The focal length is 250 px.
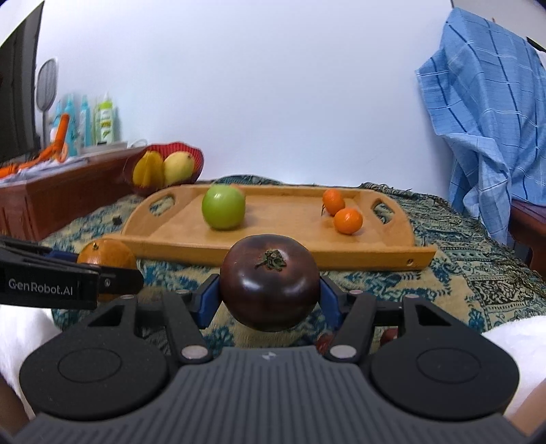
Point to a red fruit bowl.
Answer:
(175, 148)

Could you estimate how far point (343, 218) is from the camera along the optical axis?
31.1 cm

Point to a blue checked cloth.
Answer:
[485,102]

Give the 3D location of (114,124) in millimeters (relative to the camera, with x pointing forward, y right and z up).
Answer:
(833, -624, 374)

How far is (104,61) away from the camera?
74.8 centimetres

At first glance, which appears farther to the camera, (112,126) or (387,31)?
(112,126)

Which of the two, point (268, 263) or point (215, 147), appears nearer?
point (268, 263)

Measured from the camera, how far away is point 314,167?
0.770m

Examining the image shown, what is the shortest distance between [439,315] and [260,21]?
879 mm

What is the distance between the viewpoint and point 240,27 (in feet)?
2.151

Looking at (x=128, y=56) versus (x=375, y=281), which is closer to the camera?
(x=375, y=281)

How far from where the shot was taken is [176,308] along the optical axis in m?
0.080

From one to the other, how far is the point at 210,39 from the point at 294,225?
2.390 feet

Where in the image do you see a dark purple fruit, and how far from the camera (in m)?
(270, 282), 0.121 m

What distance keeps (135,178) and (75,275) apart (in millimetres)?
526

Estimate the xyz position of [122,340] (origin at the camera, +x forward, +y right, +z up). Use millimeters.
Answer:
(55, -40, -34)

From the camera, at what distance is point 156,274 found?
25.0 cm

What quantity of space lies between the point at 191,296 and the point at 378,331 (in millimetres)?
135

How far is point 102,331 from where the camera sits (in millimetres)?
57

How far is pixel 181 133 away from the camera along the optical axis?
0.805 meters
